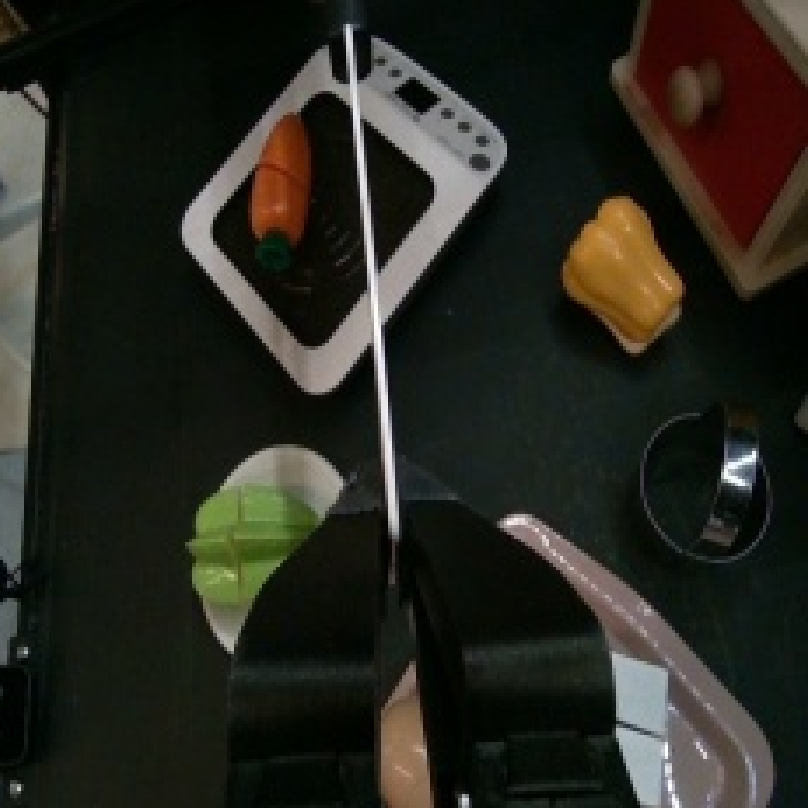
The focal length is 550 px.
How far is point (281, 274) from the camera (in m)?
0.411
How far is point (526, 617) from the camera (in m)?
0.076
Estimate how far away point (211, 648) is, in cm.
34.0
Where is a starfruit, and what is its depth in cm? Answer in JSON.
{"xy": [264, 547], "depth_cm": 31.4}
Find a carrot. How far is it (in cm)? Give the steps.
Pixel: (288, 180)
Endpoints: (253, 192), (309, 192)
Apparent size = 309 - 253 = 56 px
Actual size ~ 4.1 cm
Depth = focal length * actual size / apparent size = 550 * 4.1 / 56 = 40.3 cm
